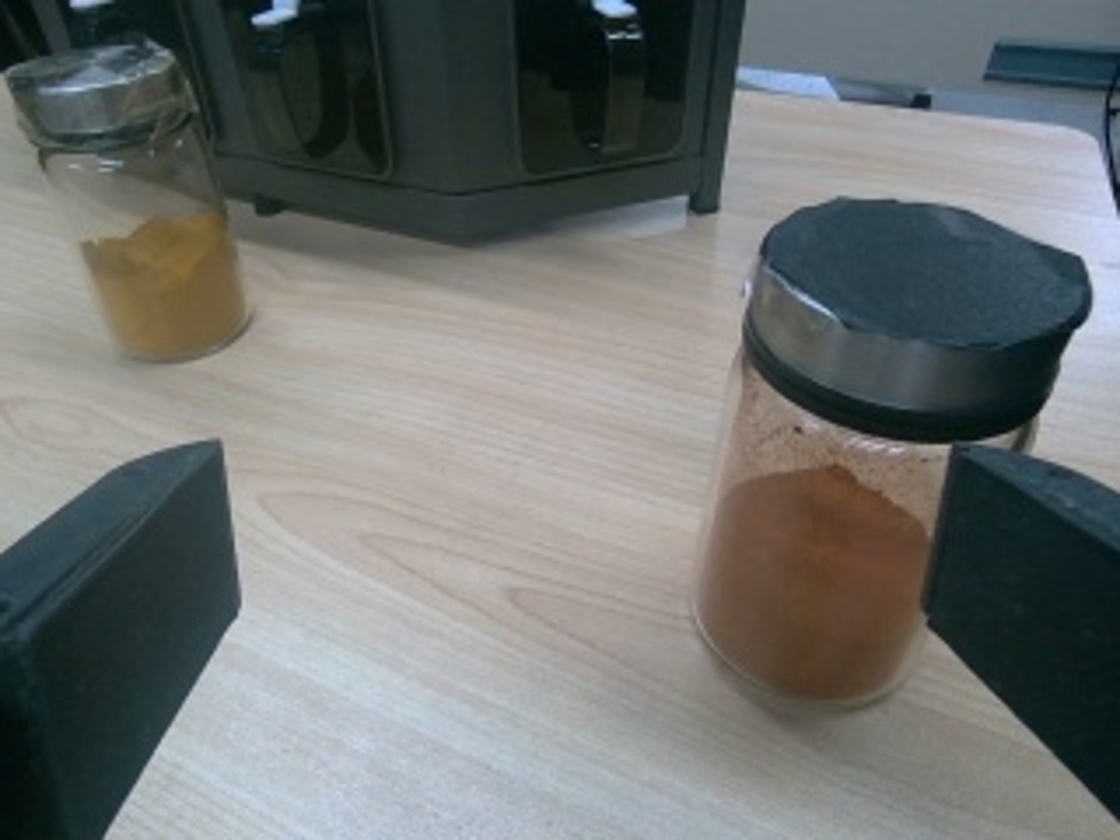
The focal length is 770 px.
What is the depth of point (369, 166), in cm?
40.2
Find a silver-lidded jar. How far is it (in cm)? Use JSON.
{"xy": [103, 99], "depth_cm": 27.6}
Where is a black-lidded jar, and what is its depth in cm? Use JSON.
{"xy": [918, 309], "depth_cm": 14.0}
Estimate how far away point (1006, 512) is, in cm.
8.3
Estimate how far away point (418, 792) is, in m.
0.191
